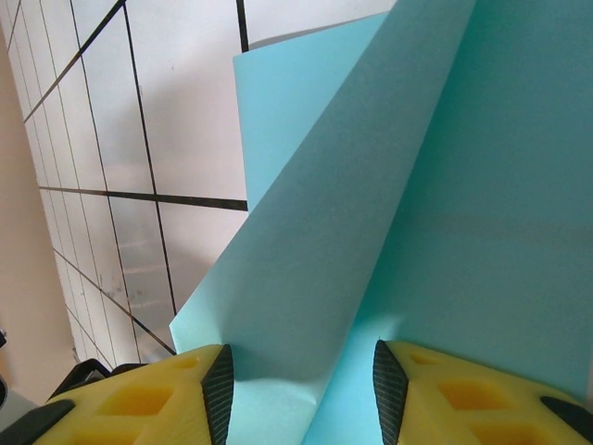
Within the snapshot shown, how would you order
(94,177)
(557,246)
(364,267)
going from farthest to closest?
(94,177) > (364,267) > (557,246)

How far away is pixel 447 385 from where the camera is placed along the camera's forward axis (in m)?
0.070

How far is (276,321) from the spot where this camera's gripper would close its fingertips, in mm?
12

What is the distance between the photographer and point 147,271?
23.8 cm

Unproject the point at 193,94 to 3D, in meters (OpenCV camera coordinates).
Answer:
(-0.041, -0.053, 0.147)

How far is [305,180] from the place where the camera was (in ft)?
0.269

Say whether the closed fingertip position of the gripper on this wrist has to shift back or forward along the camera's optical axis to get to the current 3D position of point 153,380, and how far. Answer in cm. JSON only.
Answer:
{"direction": "back", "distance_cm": 2.2}

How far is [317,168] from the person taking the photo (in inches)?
3.17

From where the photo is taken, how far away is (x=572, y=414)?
5.8cm

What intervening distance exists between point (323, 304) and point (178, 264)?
12.5 cm

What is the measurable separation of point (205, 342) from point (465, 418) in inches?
2.74

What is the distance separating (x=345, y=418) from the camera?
0.377 ft

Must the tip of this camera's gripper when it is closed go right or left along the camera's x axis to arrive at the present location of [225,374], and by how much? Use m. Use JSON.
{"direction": "left", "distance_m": 0.019}

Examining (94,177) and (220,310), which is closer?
(220,310)

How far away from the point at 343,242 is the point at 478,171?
0.105 feet

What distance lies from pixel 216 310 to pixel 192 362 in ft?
0.069

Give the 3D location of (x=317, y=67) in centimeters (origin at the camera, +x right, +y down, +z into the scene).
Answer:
(0.6, -4.1, 9.5)

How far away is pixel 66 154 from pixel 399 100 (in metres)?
0.386

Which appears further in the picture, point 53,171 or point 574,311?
point 53,171

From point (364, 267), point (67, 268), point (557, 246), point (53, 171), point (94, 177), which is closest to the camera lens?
point (557, 246)

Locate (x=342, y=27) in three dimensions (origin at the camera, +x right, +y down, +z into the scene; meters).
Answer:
(0.011, -0.047, 0.087)

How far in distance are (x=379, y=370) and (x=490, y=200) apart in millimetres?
49

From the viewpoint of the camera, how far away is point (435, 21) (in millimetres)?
66

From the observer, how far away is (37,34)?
0.355 m

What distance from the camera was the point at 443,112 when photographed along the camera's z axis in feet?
0.239

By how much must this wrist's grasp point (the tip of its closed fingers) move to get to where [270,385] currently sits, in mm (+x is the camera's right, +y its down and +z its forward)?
(-9, 10, 9)
